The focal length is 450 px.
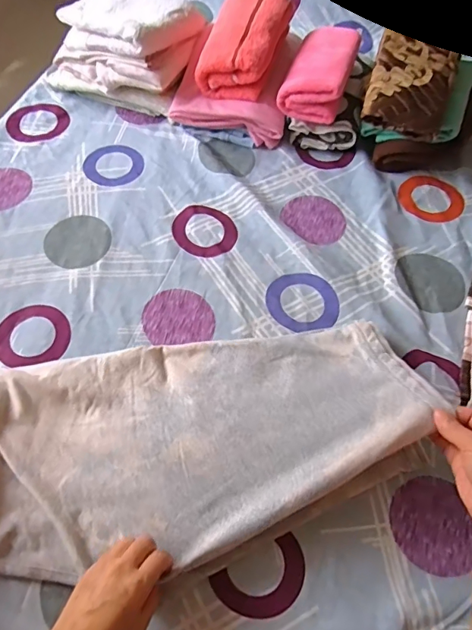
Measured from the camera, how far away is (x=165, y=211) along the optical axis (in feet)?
2.18

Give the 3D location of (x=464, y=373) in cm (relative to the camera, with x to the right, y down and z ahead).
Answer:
(27.5, 7.1, 54.4)

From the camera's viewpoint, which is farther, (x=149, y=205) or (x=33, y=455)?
(x=149, y=205)

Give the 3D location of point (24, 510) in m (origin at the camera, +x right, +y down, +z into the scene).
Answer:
(-0.212, 0.196, 0.455)

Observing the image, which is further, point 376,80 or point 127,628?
point 376,80

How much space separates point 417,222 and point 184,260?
1.120 feet

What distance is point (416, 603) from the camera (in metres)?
0.43

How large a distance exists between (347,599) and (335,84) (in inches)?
24.58

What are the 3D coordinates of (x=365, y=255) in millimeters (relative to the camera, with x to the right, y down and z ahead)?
(180, -83, 630)

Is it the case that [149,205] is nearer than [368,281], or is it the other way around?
[368,281]

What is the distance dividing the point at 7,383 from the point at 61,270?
0.589 ft

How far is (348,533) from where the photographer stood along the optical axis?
0.47 m

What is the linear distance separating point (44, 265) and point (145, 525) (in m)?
0.37

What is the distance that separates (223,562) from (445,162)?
25.22 inches

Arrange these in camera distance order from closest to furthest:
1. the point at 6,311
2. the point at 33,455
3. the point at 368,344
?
the point at 33,455
the point at 368,344
the point at 6,311

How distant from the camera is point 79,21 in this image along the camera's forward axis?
0.70m

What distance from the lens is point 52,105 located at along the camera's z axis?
30.28 inches

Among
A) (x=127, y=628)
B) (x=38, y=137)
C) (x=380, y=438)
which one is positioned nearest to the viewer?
(x=127, y=628)

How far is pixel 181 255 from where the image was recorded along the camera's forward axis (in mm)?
628

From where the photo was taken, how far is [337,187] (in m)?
0.69

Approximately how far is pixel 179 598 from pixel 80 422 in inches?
7.97

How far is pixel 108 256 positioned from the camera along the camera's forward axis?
0.62 m

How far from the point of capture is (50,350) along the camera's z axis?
556 mm
